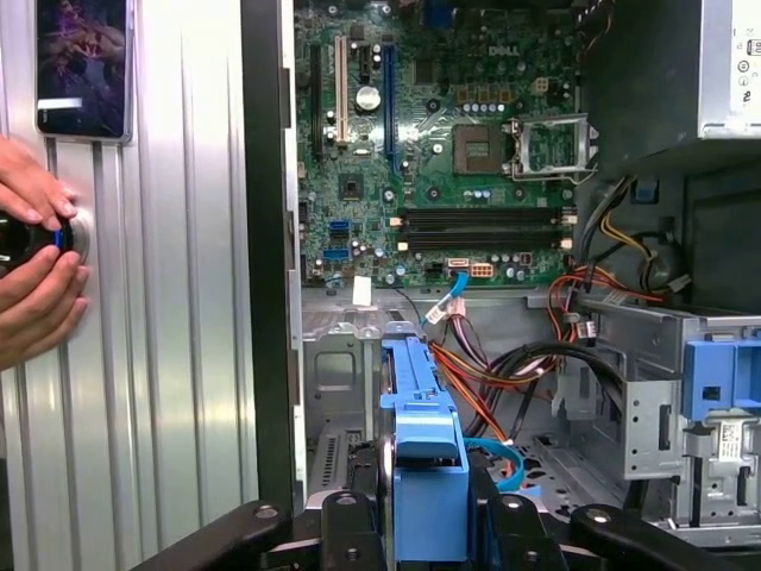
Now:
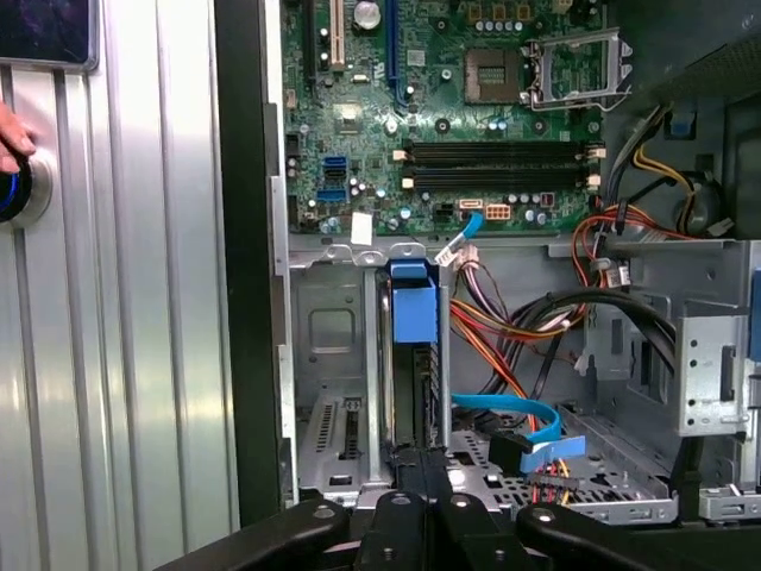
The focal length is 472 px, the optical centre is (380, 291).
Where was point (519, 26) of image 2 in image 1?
[501, 108]
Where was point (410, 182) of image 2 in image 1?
[405, 245]
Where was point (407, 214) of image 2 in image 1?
[402, 271]
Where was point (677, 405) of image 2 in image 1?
[623, 453]
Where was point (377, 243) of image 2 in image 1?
[375, 297]
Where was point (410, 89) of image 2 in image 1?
[406, 162]
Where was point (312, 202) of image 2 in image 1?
[318, 261]
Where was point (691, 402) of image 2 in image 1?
[634, 451]
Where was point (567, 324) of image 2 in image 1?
[541, 371]
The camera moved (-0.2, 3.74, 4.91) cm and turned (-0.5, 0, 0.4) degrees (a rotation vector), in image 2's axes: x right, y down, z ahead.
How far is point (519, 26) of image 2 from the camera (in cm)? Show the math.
Same point in image 1: (501, 108)
Lens distortion: small
Without the rotation = (501, 108) rotated by (0.5, 0, -0.4) degrees = (500, 102)
Shift in y = 102 - 26 = 76 px
Pixels from centre = 102 - 291 = -189 px
Depth = (focal length * move down - pixels from centre * move ahead) / shift = (472 * 3.74 - (-189) * 4.91) / 76 = (1765.28 - (-927.99)) / 76 = 2693.27 / 76 = 35.4 cm
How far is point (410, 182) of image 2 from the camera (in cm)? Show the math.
Same point in image 1: (405, 245)
Lens distortion: small
Without the rotation = (405, 245) rotated by (0.5, 0, -0.4) degrees = (405, 241)
Shift in y = 241 - 182 = 59 px
Pixels from centre = 241 - 291 = -50 px
Depth = (focal length * move down - pixels from centre * move ahead) / shift = (472 * 3.74 - (-50) * 4.91) / 59 = (1765.28 - (-245.5)) / 59 = 2010.78 / 59 = 34.1 cm
